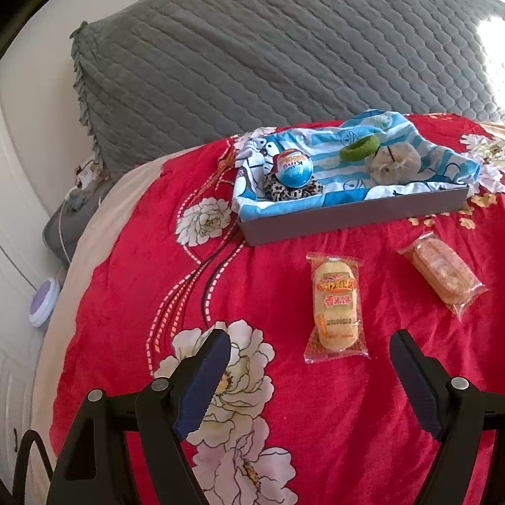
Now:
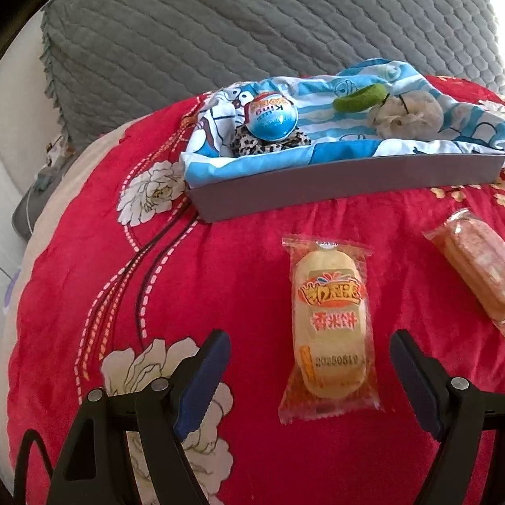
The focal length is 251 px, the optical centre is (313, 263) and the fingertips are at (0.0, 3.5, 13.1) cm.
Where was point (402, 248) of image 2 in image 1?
[382, 261]
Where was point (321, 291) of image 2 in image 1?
[330, 284]
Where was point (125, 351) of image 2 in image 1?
[193, 330]
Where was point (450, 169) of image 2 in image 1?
[422, 203]
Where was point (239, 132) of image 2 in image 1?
[270, 179]
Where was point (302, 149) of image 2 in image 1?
[317, 197]
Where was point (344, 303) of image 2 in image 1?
[343, 290]
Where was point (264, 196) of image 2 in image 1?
[293, 228]
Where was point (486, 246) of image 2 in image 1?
[439, 255]
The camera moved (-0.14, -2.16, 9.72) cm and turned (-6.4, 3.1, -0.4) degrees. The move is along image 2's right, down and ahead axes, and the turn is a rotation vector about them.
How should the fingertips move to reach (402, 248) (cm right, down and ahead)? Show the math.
Match in image 1: (382, 261)
Lens distortion: small
Without the rotation = (382, 261) rotated by (6.4, -3.1, 0.4) degrees = (368, 233)
Shift in x = 368 - 402 = -34 px
Pixels from centre = 368 - 313 = 55 px
Depth = (focal length × move right - pixels from centre × move ahead) / shift = (251 × (-0.14) - 55 × 9.72) / (-34) = (-35.14 - 534.6) / (-34) = -569.74 / (-34) = 16.8 cm
Right of the camera ≈ 6.2 cm
Down from the camera ≈ -1.1 cm
Offset = (right, down, depth) - fingertips = (6.2, -1.1, 16.8) - (0.0, 3.5, 13.1) = (6.2, -4.6, 3.7) cm
If I closed now, would that point be between the fingertips? no
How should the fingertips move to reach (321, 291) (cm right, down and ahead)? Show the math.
Match in image 1: (330, 284)
Lens distortion: small
Without the rotation = (330, 284) rotated by (6.4, -3.1, 0.4) degrees = (316, 256)
Shift in y = 256 - 291 = -35 px
Pixels from centre = 256 - 263 = -7 px
Depth = (focal length × move down - pixels from centre × move ahead) / shift = (251 × (-2.16) - (-7) × 9.72) / (-35) = (-542.16 - (-68.04)) / (-35) = -474.12 / (-35) = 13.5 cm
Right of the camera = (x - centre x) × depth / focal length = (321 - 313) × 13.5 / 251 = 0.4 cm
Down from the camera = (y - centre y) × depth / focal length = (291 - 263) × 13.5 / 251 = 1.5 cm
Offset = (right, down, depth) - fingertips = (0.4, 1.5, 13.5) - (0.0, 3.5, 13.1) = (0.4, -2.0, 0.4) cm
If I closed now, would that point be between the fingertips? maybe
